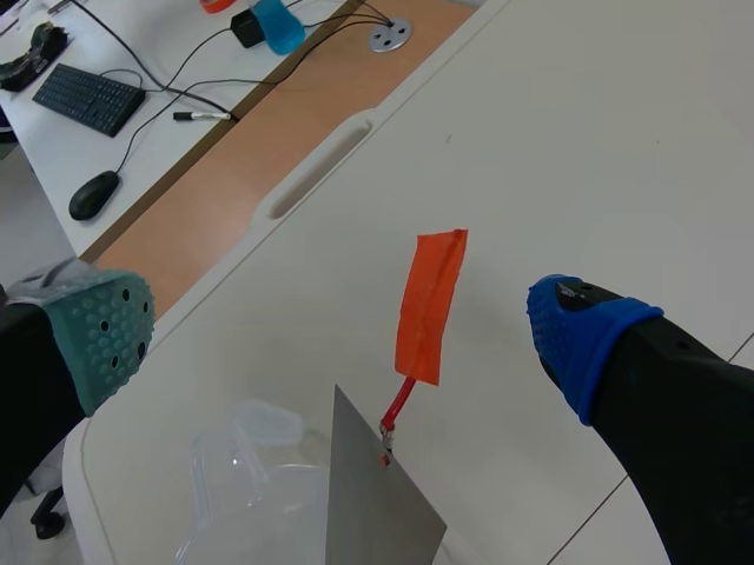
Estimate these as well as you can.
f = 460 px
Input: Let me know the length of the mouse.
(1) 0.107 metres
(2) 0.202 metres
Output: (1)
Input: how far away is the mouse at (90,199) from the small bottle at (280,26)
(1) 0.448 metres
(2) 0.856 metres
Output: (1)
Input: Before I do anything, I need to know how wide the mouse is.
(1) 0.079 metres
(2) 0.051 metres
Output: (2)
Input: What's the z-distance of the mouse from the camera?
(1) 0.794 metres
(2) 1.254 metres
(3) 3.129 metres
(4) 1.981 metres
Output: (1)
